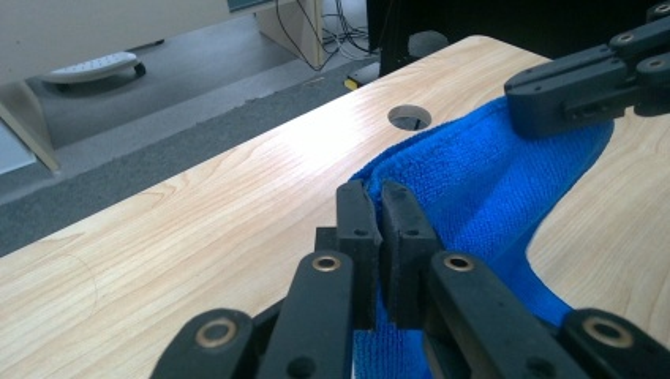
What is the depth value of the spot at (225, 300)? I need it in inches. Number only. 9.8
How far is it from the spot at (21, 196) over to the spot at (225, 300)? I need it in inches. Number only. 50.8
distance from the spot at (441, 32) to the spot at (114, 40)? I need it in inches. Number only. 49.6
